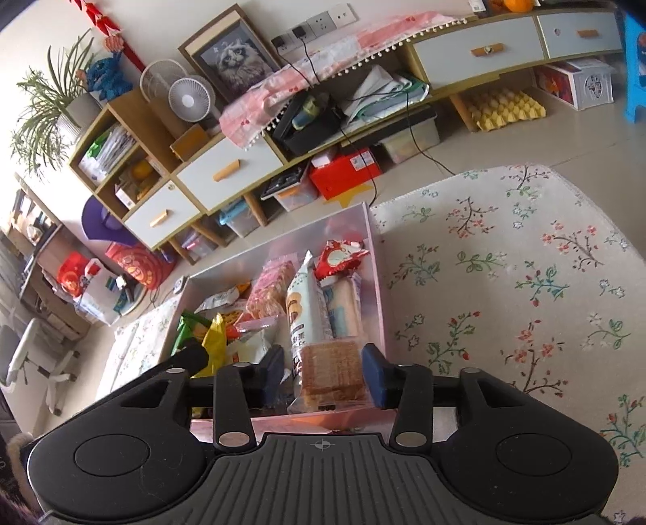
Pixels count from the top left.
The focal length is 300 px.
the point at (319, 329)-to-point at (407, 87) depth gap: 524 millimeters
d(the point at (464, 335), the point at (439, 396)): 132 millimeters
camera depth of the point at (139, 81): 874 millimeters
